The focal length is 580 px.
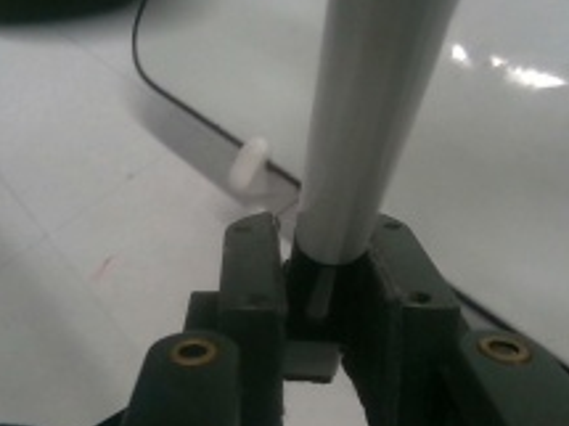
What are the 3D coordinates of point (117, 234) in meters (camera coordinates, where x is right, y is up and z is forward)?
(-0.077, -0.010, 0.262)

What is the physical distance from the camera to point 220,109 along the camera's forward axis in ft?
0.813

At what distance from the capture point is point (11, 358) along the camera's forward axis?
22.7 centimetres

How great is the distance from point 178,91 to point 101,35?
0.156 metres

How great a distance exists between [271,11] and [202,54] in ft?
0.137

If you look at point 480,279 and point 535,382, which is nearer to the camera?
point 535,382

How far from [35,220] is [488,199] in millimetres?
211

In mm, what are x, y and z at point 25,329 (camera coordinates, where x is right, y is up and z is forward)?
(-109, -49, 235)

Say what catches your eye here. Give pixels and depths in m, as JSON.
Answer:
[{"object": "marker", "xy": [390, 70], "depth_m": 0.050}]

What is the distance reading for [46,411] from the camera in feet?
0.682

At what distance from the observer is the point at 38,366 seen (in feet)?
0.728

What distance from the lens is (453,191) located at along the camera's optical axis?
178 mm

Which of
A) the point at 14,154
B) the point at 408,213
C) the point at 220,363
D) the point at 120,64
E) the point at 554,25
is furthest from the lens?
the point at 120,64

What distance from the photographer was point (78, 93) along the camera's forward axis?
34.6 cm

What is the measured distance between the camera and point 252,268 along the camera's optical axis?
82 millimetres

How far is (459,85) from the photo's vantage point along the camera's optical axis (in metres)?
0.181

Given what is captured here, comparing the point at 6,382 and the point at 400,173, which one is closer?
the point at 400,173
